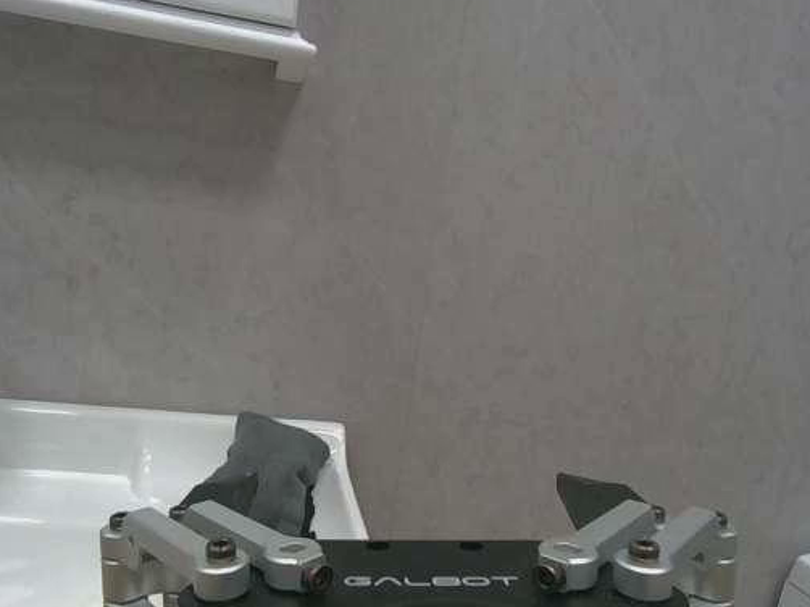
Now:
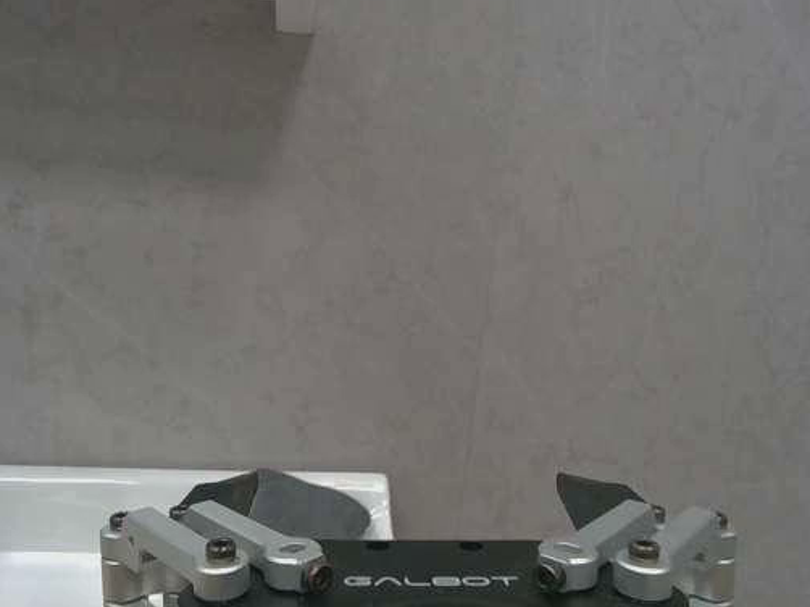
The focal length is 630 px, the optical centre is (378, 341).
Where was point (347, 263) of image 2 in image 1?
[320, 255]
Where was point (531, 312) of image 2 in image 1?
[460, 300]
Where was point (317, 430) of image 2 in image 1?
[290, 386]
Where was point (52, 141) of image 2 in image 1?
[101, 150]
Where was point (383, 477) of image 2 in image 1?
[341, 425]
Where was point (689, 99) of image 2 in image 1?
[581, 145]
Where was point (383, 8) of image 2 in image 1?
[355, 68]
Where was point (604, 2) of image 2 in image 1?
[518, 72]
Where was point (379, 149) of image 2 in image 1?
[348, 170]
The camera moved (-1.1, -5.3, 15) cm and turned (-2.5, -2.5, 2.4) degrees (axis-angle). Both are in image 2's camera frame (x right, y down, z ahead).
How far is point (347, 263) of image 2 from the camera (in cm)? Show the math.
In image 1: (320, 255)
Lens distortion: small
With the camera's turn undone = (320, 255) rotated by (2.5, 2.5, -2.4) degrees = (343, 229)
Disparity in y = 229 - 263 = -34 px
Pixels from centre = 229 - 341 = -112 px
Depth = (focal length * move down - pixels from centre * move ahead) / disparity = (630 * (-5.3) - (-112) * 15) / (-34) = (-3339 - (-1680)) / (-34) = -1659 / (-34) = 48.8 cm
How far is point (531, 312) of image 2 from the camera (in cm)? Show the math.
In image 1: (460, 300)
Lens distortion: small
With the camera's turn undone = (460, 300) rotated by (2.5, 2.5, -2.4) degrees = (486, 268)
Disparity in x = 486 - 531 = -45 px
Pixels from centre = 486 - 378 = 108 px
Depth = (focal length * move right - pixels from centre * move ahead) / disparity = (630 * (-1.1) - 108 * 15) / (-45) = (-693 - 1620) / (-45) = -2313 / (-45) = 51.4 cm
